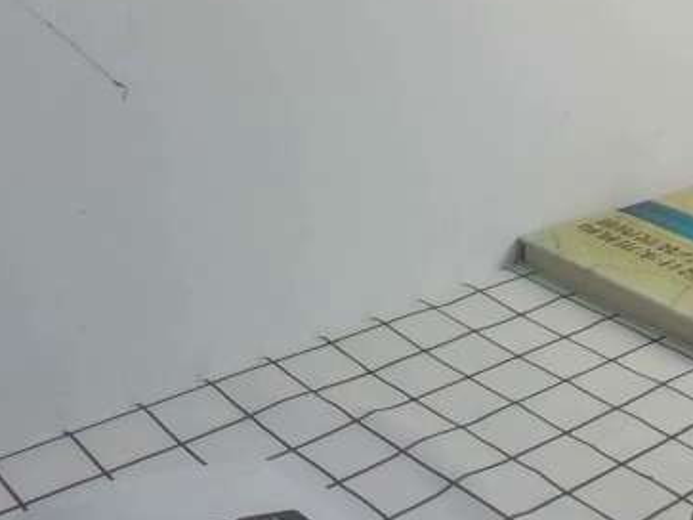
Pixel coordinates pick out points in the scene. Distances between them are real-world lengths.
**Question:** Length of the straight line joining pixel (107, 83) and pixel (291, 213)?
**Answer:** I'd say 16.5 centimeters.

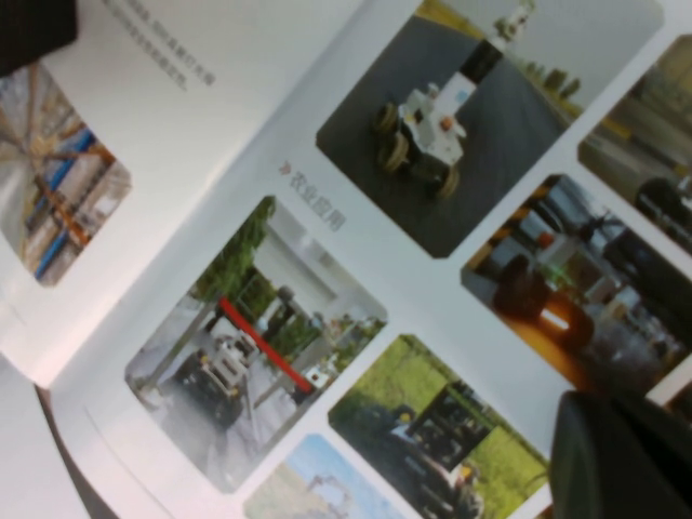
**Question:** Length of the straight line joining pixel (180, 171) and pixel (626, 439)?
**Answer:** I'd say 11.7 centimeters.

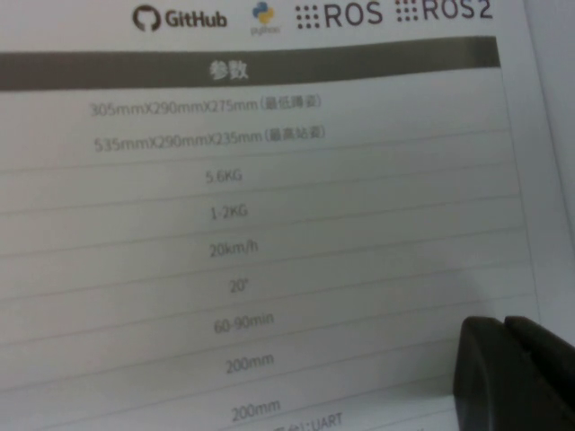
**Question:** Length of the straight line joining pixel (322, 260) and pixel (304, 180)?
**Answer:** I'd say 1.8 centimeters.

